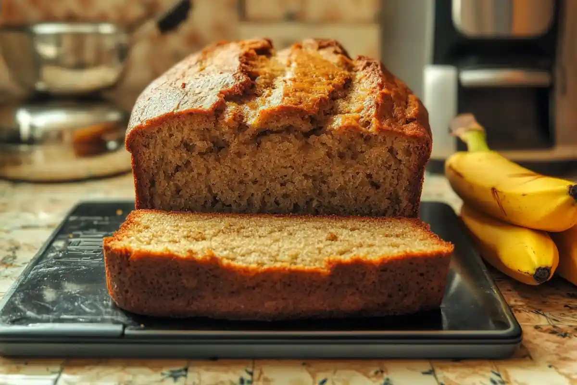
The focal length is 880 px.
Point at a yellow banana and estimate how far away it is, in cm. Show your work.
Position in the image: (512, 248)
Edge pixels: (460, 213), (554, 272)
Span in pixels = √((554 - 460)² + (272 - 213)²) = 111 px
Physical span ≈ 4.7 cm
Depth = focal length · physical span / span in pixels = 880 · 4.7 / 111 = 37.3 cm
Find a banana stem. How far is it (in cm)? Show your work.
Position in the image: (473, 138)
Edge pixels: (457, 129), (490, 149)
Span in pixels = √((490 - 457)² + (149 - 129)²) = 39 px
Physical span ≈ 1.9 cm
Depth = focal length · physical span / span in pixels = 880 · 1.9 / 39 = 42.9 cm
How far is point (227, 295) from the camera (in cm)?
33.5
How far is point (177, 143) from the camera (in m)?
0.381
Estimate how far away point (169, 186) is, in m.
0.391
